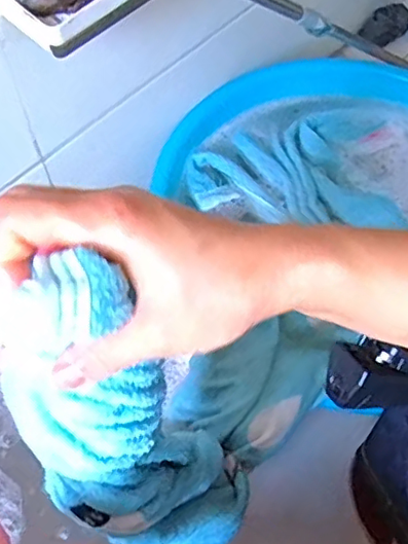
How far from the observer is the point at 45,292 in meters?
0.229

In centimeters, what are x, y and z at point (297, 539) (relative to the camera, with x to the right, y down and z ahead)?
(12.6, 35.8, 79.4)

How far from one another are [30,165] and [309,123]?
484 millimetres

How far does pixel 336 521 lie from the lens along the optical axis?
800 millimetres

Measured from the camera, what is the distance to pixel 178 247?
0.247 m

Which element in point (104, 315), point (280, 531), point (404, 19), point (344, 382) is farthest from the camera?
point (404, 19)

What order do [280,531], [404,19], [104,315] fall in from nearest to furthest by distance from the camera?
[104,315]
[280,531]
[404,19]

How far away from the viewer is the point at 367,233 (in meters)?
0.267

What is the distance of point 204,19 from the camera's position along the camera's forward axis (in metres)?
0.760

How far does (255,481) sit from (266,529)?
0.200 ft

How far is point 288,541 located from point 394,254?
645 mm

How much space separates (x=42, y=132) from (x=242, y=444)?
43.3 centimetres

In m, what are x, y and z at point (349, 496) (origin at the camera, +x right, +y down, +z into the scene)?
(0.199, 0.306, 0.805)

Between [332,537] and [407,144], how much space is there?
2.029 feet

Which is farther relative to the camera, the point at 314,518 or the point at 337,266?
the point at 314,518

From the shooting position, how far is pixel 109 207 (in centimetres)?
24.5

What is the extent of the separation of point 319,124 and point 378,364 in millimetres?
749

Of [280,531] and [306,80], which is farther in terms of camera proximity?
[306,80]

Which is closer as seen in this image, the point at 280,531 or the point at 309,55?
the point at 280,531

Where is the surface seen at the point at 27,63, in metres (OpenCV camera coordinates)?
(-0.187, -0.221, 0.632)

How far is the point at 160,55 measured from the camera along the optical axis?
2.569 feet

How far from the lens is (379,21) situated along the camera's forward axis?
1.215 meters

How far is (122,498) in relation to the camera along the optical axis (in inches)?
15.12
